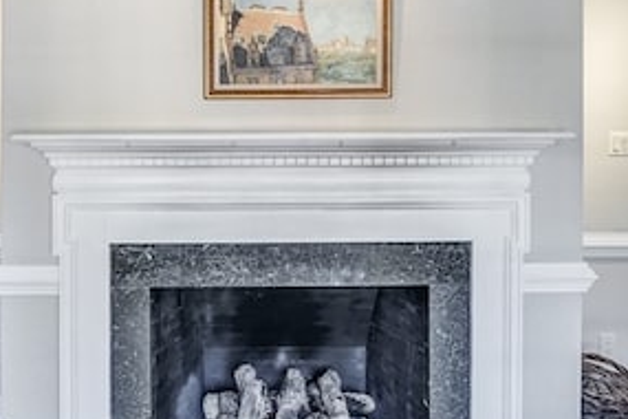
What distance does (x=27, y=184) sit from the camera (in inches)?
110

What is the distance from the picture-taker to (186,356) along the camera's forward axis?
3.00 m

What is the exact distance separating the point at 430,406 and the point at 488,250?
0.59 metres

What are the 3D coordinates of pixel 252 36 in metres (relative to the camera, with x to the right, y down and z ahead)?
(-0.22, -0.61, 2.78)

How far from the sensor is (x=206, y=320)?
3050mm

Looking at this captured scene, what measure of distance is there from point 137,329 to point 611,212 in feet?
7.15

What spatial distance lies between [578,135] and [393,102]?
2.17ft

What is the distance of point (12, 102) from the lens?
2.78 meters

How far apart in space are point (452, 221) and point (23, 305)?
1536 millimetres

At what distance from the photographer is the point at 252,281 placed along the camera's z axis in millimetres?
2768

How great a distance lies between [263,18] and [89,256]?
102 cm

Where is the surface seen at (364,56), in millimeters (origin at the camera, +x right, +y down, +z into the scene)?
(178, -538, 2790)

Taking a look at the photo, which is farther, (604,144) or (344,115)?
(604,144)

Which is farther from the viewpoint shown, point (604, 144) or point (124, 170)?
point (604, 144)

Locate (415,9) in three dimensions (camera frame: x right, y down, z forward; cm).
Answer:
(36, -70, 279)

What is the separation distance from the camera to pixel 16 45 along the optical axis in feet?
9.06

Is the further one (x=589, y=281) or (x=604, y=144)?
(x=604, y=144)

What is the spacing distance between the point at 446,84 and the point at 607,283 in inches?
56.5

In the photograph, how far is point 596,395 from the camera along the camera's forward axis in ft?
10.3

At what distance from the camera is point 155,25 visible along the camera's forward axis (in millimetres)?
2781

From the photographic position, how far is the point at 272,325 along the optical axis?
3033mm
